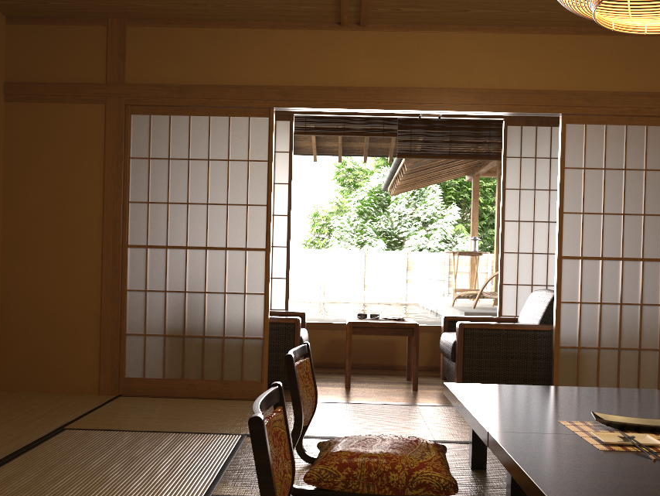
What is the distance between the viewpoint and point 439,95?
4.54 metres

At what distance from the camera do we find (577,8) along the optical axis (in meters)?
2.40

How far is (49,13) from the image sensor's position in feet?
14.9

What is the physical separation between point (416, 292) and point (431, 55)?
8.01 meters

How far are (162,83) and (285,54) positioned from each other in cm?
84

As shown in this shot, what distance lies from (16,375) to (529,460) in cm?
378

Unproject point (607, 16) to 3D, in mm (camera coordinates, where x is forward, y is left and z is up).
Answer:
(2440, -972, 807)

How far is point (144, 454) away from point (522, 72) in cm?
331

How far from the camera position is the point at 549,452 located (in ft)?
6.46

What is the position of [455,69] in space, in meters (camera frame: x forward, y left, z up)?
(4.56, -0.82, 1.17)

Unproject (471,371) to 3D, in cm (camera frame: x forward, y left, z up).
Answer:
(483, -101, -88)

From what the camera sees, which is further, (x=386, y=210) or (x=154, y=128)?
(x=386, y=210)

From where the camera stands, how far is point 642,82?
14.9 ft

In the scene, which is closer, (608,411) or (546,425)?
(546,425)

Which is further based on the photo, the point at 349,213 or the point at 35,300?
the point at 349,213

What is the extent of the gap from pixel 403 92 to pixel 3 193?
2.74m

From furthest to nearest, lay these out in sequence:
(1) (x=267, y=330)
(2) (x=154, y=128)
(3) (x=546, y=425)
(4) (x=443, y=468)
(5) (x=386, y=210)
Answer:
(5) (x=386, y=210) > (2) (x=154, y=128) > (1) (x=267, y=330) > (4) (x=443, y=468) > (3) (x=546, y=425)

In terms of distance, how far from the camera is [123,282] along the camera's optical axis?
4.57m

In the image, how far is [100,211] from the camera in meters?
4.58

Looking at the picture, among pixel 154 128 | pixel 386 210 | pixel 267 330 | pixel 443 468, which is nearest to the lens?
pixel 443 468

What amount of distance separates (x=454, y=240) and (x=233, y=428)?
14.9 metres

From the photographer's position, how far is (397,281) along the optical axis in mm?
12278

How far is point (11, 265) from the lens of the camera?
15.0 feet
